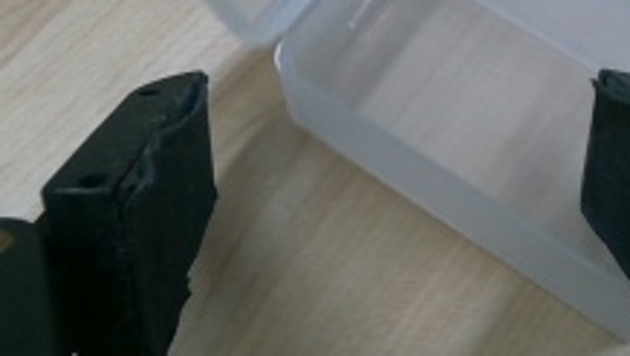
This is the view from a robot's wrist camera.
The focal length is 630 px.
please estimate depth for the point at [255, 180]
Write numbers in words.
eleven centimetres
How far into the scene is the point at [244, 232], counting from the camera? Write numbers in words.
eleven centimetres
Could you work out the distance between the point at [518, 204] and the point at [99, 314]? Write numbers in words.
seven centimetres
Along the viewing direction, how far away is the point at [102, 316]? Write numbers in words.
seven centimetres
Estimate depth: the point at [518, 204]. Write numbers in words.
eleven centimetres
